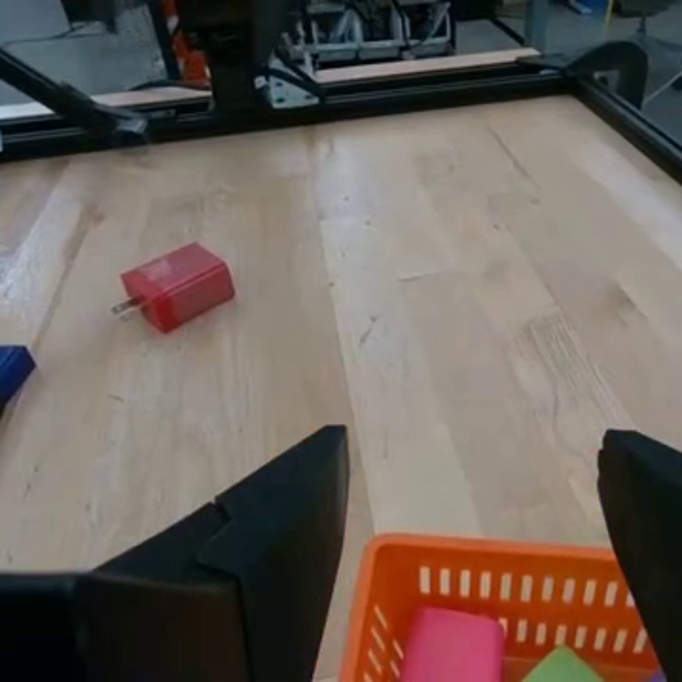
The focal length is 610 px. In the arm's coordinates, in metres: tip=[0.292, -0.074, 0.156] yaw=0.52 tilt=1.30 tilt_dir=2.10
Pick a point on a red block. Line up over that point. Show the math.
Red block: pixel (175, 287)
Where the gripper would land: below the image
Gap right in the image ≈ -0.165 m
Gap up in the image ≈ 0.253 m
Image right, in the arm's axes = (cos(yaw), sin(yaw)) = (cos(0.52), sin(0.52)) = (0.868, 0.497)
Image up, in the arm's axes = (-sin(yaw), cos(yaw)) = (-0.497, 0.868)
Move = gap right × image right + gap up × image up = -0.165 × (0.868, 0.497) + 0.253 × (-0.497, 0.868) = (-0.269, 0.138) m
New position = tip + move = (0.292, -0.074) + (-0.269, 0.138) = (0.023, 0.064) m
Distance to move = √((-0.269)² + 0.138²) = 0.302 m
Already lined up (within 0.02 m)? 0.302 ≥ 0.02, so no
